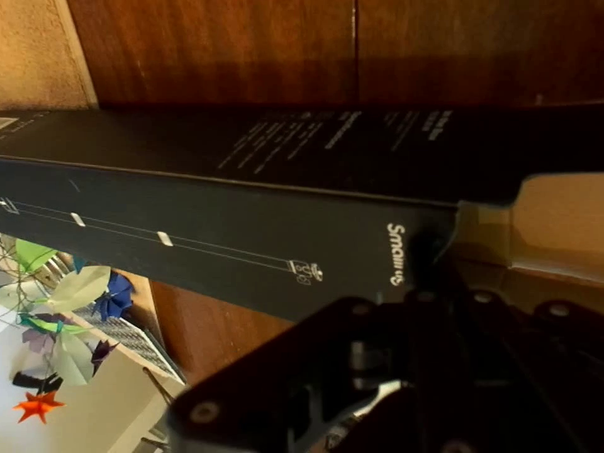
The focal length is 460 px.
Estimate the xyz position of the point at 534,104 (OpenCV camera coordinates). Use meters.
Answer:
(0.090, -0.047, 0.172)

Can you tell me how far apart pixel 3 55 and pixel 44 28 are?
0.239 feet

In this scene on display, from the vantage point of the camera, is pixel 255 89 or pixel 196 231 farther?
pixel 255 89

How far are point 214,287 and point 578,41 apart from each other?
18.9 cm

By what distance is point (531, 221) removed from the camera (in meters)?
0.197

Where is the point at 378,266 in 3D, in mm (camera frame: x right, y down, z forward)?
(27, 14, 160)

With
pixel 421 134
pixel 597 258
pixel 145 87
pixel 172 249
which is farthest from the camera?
pixel 145 87

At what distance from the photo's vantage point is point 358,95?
8.53 inches

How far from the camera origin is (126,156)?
222mm

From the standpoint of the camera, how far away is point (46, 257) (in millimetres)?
519

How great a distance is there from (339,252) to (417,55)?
90 mm

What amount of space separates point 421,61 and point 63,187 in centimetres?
18.8

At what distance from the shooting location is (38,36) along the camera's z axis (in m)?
0.329

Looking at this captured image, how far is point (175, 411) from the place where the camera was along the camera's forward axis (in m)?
0.086

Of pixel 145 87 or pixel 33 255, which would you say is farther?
pixel 33 255

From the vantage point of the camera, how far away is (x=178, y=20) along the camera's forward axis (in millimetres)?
252

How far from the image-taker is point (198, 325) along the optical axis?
0.558 m
